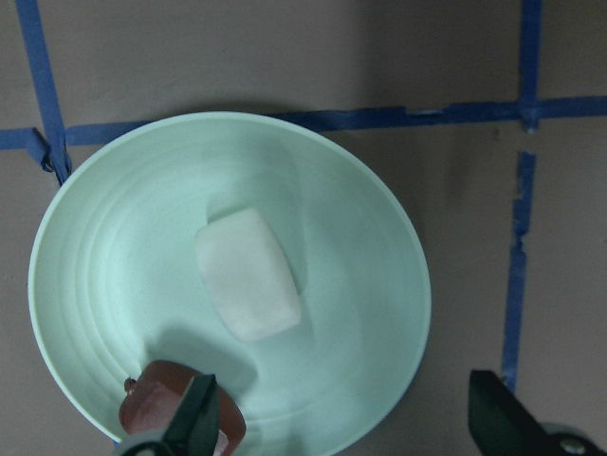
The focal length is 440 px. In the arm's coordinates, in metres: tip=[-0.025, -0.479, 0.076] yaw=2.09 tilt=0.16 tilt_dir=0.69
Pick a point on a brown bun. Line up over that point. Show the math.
Brown bun: at (146, 393)
Where the gripper would land: (324, 291)
Error right in the image ~ -0.091 m
Error up in the image ~ -0.037 m
Image right, in the arm's axes = (cos(yaw), sin(yaw)) = (cos(2.09), sin(2.09)) = (-0.496, 0.868)
Image up, in the arm's axes = (-sin(yaw), cos(yaw)) = (-0.868, -0.496)
Move = error right * image right + error up * image up = -0.091 * (-0.496, 0.868) + (-0.037) * (-0.868, -0.496) = (0.077, -0.061) m
Goal = tip + move = (-0.025, -0.479) + (0.077, -0.061) = (0.052, -0.540) m
Length of the move = sqrt(0.077**2 + (-0.061)**2) = 0.098 m
Lined up before moving (within 0.02 m)? 0.098 >= 0.02, so no
